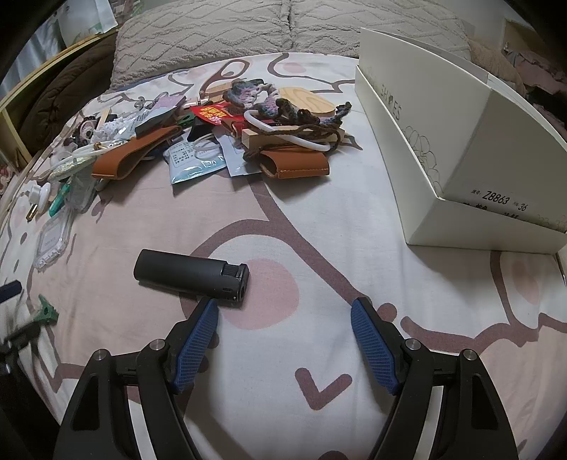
How far into the scene is the white shoebox located at (460,166), counting from the camera?
=> Depth: 3.0 inches.
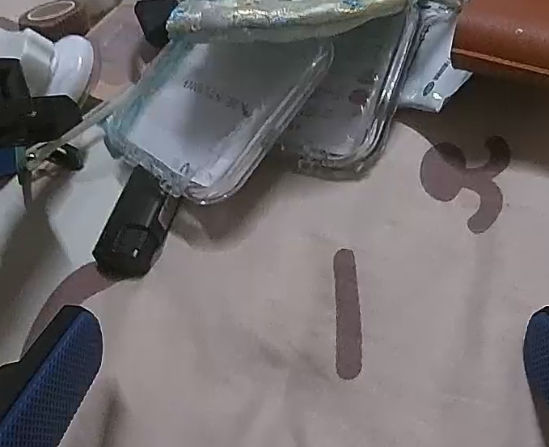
How far into the scene is point (458,184), counting from the camera?
=> Depth: 5.6 inches.
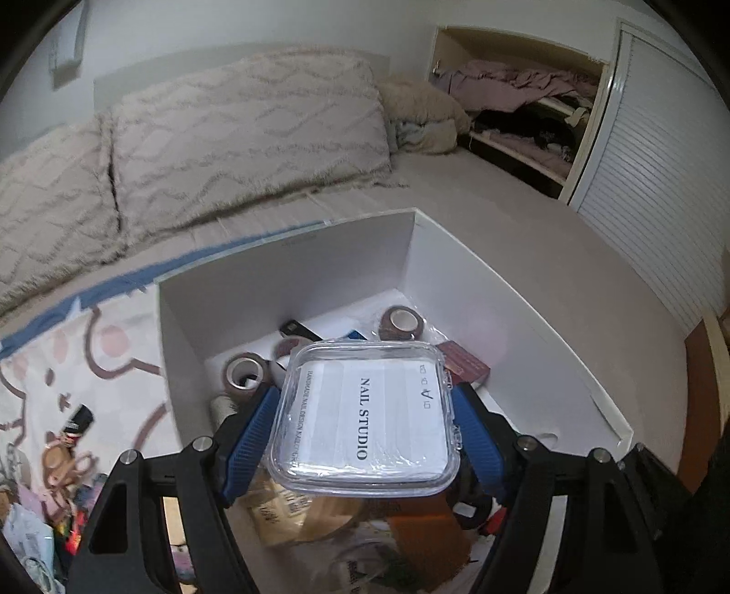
How far into the scene is point (330,348), counting from the camera?
=> Depth: 5.3 inches.
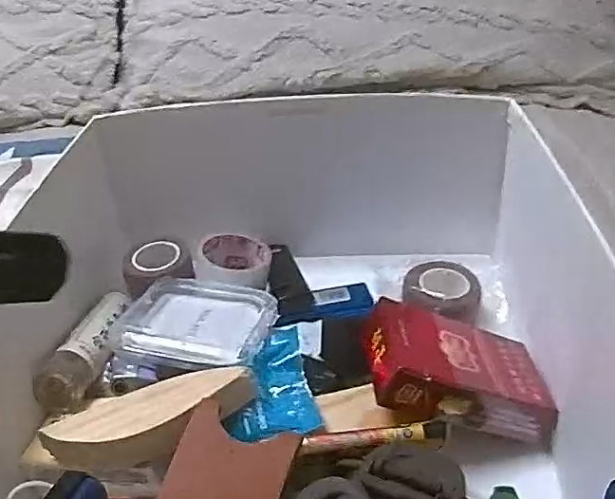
How far into the scene is the white box located at (563,189), counting from the camera?
=> Depth: 9.8 inches.
